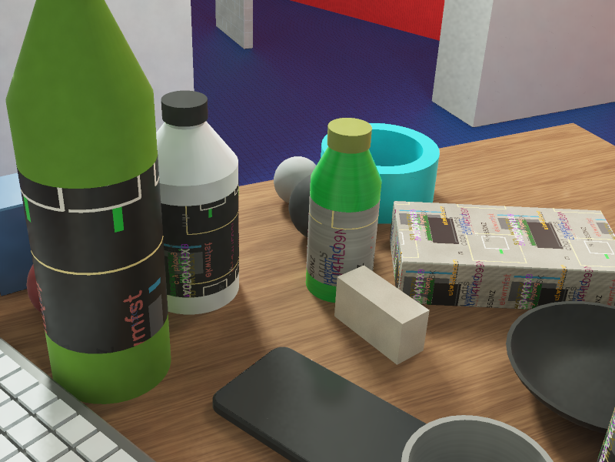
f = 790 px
### How long is the block seen at [381, 314] please, in m? Roughly is fine.
Approx. 0.07 metres.

### What width must the gripper clear to close on the block seen at [381, 314], in m? Roughly is fine.
Approx. 0.04 metres.

### how far apart the block seen at [381, 314] and the box seen at [501, 255]
In m, please. Roughly is fine.
Approx. 0.11 metres.

